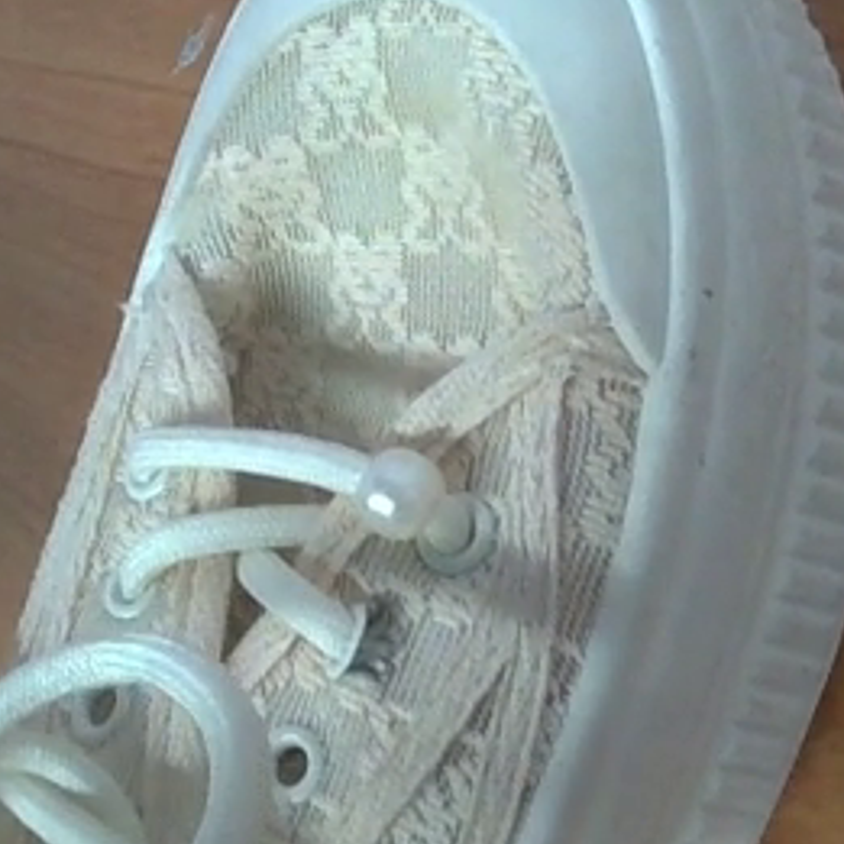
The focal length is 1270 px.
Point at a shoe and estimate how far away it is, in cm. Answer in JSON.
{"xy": [370, 777], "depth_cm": 13.3}
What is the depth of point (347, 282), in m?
0.165
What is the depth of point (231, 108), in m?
0.160
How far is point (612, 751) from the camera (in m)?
0.129
